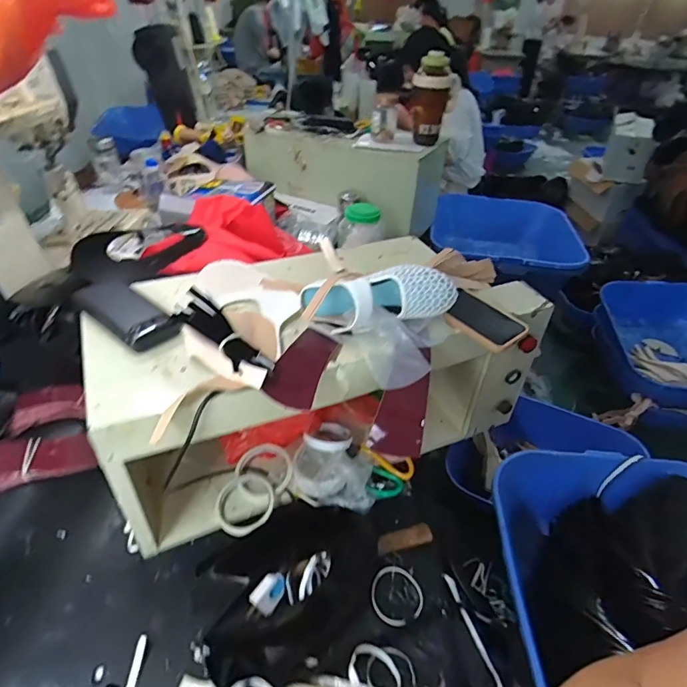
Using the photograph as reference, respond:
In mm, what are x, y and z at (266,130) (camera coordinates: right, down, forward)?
(-245, -681, 1480)

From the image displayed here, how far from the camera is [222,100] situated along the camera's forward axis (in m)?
2.477

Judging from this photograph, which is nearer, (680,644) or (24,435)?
(680,644)

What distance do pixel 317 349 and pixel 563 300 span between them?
5.953 ft

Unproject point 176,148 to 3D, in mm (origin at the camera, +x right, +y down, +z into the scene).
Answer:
(-599, -700, 1661)

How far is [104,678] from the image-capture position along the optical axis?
55.1 cm

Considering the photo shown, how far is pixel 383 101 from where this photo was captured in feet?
4.686

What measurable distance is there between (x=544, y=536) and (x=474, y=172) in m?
1.609

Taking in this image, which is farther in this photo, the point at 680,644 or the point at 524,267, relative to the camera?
the point at 524,267

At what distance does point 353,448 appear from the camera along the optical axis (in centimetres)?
81.3

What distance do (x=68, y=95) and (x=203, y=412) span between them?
1069 millimetres

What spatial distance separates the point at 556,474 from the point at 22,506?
3.122 ft

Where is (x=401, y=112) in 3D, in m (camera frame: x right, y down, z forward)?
(0.236, -0.937, 1.879)

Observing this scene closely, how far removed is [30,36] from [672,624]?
1108mm

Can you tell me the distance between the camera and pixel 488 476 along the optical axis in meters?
1.496

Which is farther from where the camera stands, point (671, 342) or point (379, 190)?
point (671, 342)

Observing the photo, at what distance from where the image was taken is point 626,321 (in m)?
1.961

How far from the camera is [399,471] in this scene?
2.561ft

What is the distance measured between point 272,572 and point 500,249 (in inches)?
64.76

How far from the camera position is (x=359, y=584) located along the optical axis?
0.633 meters

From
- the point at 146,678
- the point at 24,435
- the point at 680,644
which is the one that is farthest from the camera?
the point at 24,435

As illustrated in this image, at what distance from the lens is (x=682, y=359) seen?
1.796m

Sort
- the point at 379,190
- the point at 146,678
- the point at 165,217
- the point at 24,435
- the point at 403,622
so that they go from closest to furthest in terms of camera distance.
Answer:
the point at 146,678 < the point at 403,622 < the point at 24,435 < the point at 165,217 < the point at 379,190
